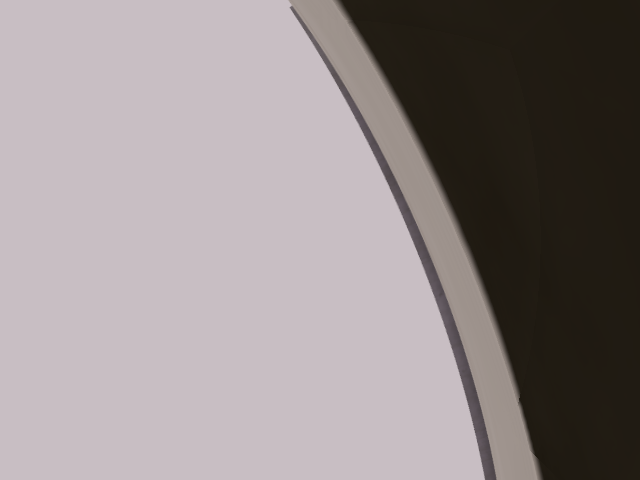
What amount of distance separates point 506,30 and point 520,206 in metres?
0.166

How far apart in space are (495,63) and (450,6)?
56 millimetres

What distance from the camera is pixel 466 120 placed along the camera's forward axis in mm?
256

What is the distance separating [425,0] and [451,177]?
373mm

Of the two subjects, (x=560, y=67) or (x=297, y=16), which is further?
(x=297, y=16)

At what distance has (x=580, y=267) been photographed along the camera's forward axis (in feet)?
0.441

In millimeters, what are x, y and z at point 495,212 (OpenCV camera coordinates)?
(221, -35, 305)

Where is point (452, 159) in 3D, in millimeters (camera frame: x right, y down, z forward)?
(216, -131, 411)

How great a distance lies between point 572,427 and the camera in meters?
0.171

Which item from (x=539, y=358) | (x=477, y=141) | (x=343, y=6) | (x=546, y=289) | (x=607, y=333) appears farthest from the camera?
(x=343, y=6)

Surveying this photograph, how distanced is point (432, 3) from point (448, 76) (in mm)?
89

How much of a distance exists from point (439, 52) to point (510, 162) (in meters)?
0.127

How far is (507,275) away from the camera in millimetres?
353

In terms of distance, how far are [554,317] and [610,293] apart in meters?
0.129

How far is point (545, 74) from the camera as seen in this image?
0.306 feet

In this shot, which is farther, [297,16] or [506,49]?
[297,16]

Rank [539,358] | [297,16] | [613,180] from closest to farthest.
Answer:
[613,180] → [539,358] → [297,16]

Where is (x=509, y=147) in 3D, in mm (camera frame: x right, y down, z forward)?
(156, -76, 186)

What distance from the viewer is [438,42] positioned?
201 millimetres

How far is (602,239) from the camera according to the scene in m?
0.100

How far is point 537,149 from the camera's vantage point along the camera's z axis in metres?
0.142

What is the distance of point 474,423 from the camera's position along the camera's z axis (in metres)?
0.867

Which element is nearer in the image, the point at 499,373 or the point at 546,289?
the point at 499,373
